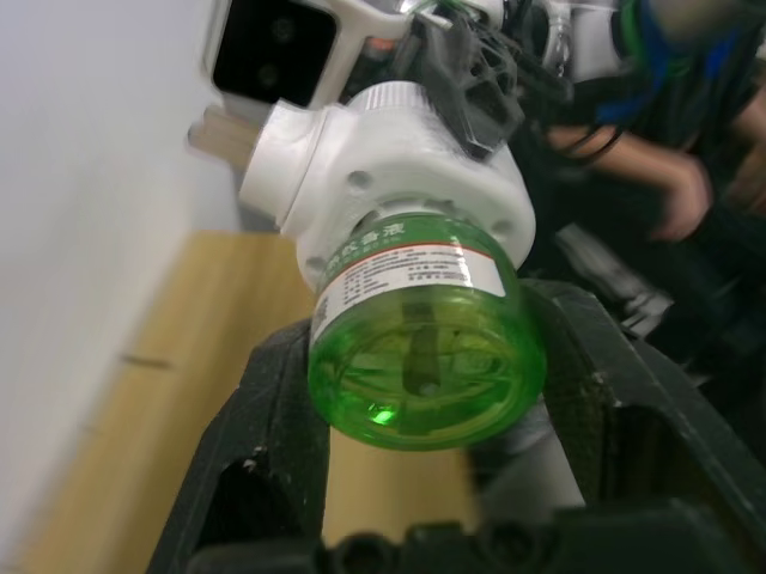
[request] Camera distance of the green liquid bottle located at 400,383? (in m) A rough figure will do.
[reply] I'd estimate 0.08m.
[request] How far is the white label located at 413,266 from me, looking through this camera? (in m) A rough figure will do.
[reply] It's 0.08m away.
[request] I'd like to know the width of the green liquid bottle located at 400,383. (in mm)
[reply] roughly 38mm
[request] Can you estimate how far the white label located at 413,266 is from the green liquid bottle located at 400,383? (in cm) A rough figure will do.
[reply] I get 2cm.
